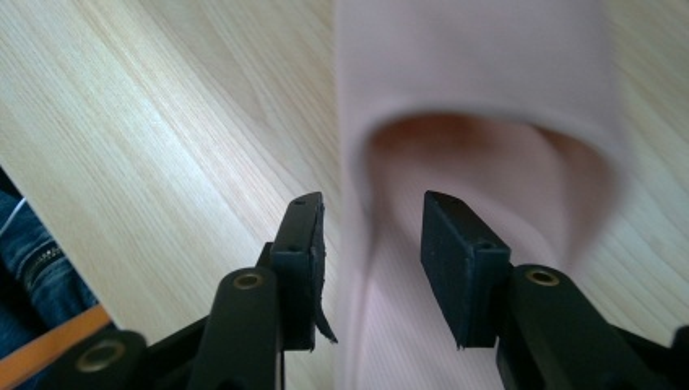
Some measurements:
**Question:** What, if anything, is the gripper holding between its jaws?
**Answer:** Nothing; the jaws are open.

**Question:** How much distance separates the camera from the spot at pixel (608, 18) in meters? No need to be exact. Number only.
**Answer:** 0.16

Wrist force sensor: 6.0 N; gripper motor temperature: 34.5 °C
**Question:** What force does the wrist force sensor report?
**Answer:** The wrist force sensor reports a force of 6.0 N.

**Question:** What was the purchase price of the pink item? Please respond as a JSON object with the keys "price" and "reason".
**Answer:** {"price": null, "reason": "The purchase price cannot be determined from the photo."}

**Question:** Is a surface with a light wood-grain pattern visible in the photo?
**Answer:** Yes, a surface with a light wood-grain pattern is visible.

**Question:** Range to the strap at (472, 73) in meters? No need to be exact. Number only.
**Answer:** 0.16

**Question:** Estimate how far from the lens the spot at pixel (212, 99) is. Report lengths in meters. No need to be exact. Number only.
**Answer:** 0.17

